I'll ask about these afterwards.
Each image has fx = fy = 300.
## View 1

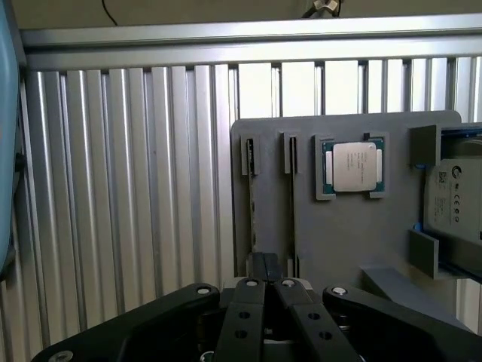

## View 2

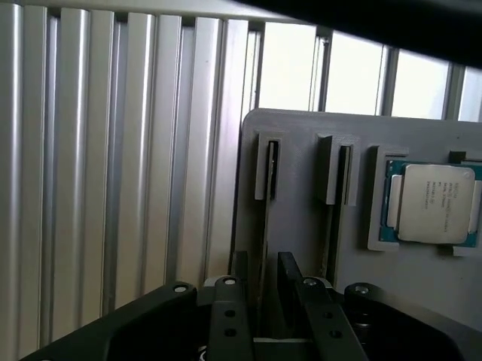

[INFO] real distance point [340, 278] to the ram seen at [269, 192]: 0.076 meters
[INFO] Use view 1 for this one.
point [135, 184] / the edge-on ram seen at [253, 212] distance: 0.116 meters
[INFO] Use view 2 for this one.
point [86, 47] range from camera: 0.177 meters
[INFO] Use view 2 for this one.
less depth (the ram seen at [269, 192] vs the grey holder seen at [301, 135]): the ram
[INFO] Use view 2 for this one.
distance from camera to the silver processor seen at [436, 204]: 0.158 meters
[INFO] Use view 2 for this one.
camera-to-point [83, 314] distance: 0.189 meters
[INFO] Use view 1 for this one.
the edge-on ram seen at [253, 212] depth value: 0.273 meters
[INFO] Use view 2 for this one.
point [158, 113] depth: 0.179 meters
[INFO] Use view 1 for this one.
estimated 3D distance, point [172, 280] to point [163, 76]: 0.197 meters
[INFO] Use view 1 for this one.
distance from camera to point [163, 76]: 0.276 meters
